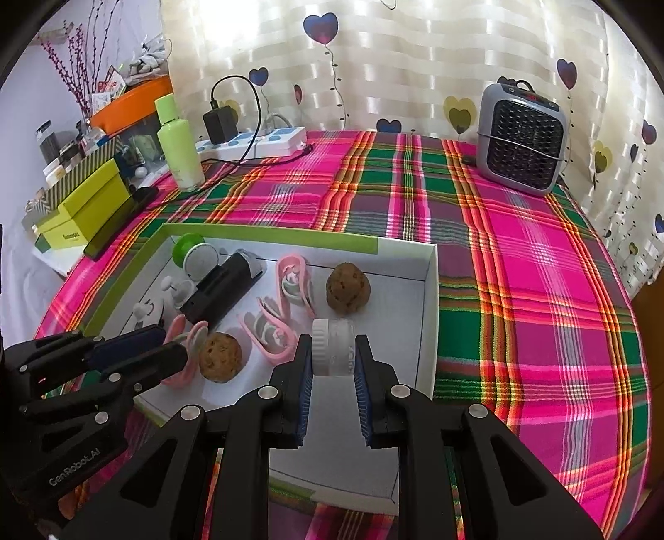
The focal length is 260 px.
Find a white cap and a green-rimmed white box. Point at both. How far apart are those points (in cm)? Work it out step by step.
White cap: at (333, 338), depth ≈ 10.5 cm
Green-rimmed white box: at (335, 467), depth ≈ 10.3 cm
Difference in the image plane ≈ 7.1 cm
Depth difference = 10.5 - 10.3 = 0.2 cm
Total distance = sqrt(difference in the image plane^2 + depth difference^2) = sqrt(7.1^2 + 0.2^2) = 7.1 cm
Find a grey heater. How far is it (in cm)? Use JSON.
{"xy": [522, 132], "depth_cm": 19.1}
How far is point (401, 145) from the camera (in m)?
0.343
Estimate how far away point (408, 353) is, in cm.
14.0
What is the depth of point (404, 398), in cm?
7.3
